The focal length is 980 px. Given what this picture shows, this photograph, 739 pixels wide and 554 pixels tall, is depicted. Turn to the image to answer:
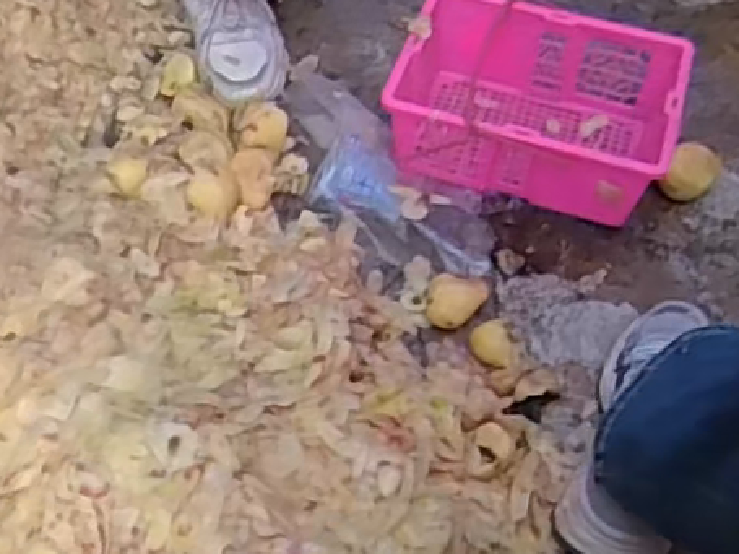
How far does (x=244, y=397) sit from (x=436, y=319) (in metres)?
0.228

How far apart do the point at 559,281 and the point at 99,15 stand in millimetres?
661

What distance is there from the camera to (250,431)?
2.540ft

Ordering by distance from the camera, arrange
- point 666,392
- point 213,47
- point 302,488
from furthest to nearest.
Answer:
point 213,47
point 302,488
point 666,392

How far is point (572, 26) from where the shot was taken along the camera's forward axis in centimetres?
108.9

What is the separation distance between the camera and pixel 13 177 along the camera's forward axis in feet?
3.482

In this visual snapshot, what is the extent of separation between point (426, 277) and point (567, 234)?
6.34 inches

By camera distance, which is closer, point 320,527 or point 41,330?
point 320,527

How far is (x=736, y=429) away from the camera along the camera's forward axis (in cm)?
55.9

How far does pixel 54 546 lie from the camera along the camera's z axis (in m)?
0.718

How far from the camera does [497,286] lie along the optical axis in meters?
1.007

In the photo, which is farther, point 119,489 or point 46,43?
point 46,43

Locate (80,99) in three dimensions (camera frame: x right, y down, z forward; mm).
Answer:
(-341, -209, 1151)

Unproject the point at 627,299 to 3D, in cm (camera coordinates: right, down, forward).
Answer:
(26.0, 2.3, 99.7)

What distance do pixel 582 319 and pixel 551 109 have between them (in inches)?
11.08

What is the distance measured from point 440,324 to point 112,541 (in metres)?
0.385

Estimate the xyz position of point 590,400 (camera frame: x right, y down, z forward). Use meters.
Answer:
(0.210, 0.118, 0.935)

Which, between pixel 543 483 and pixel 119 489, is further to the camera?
pixel 543 483

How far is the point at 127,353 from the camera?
83.6 centimetres

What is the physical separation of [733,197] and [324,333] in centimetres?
48.5

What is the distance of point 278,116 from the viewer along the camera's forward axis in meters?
1.112

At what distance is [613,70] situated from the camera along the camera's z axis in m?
1.100

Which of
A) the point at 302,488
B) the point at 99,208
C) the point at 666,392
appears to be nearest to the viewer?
the point at 666,392
